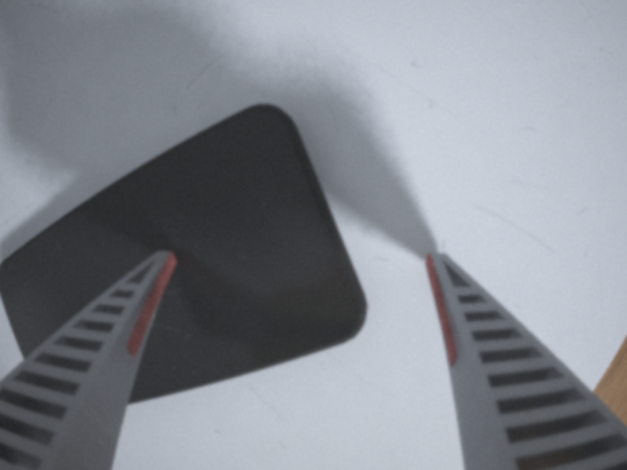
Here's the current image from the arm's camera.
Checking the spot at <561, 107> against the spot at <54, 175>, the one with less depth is the spot at <561, 107>.
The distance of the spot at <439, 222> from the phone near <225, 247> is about six centimetres.
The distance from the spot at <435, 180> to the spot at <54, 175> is fourteen centimetres.
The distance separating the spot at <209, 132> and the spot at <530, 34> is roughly ten centimetres.
